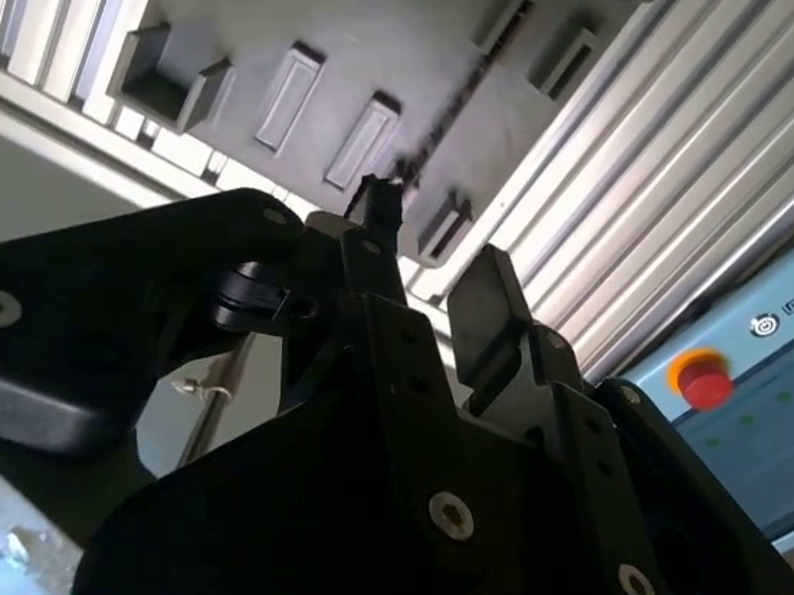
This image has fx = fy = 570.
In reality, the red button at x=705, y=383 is 2.8 cm wide.
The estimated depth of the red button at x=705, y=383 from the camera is 34.0 cm.
